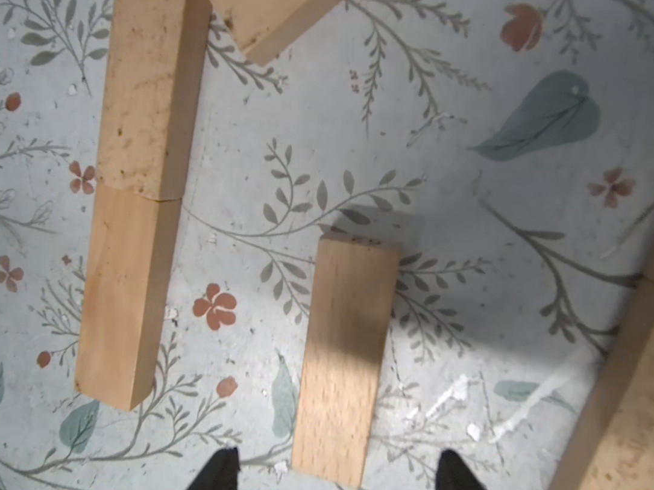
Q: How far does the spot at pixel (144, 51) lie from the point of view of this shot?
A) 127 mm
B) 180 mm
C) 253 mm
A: A)
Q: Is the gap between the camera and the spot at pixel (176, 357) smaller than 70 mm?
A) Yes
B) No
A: B)
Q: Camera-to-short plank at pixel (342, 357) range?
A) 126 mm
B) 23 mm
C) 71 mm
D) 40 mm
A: A)
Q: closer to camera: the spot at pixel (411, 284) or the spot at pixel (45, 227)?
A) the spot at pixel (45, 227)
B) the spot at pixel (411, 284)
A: B)
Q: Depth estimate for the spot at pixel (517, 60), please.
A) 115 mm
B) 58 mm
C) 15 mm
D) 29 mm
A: A)
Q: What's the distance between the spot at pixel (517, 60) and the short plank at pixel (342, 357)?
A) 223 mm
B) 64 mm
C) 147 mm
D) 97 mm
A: D)
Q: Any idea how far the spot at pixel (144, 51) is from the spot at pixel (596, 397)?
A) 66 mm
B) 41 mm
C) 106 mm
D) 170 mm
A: D)
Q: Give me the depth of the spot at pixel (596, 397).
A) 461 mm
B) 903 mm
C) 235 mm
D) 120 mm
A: D)
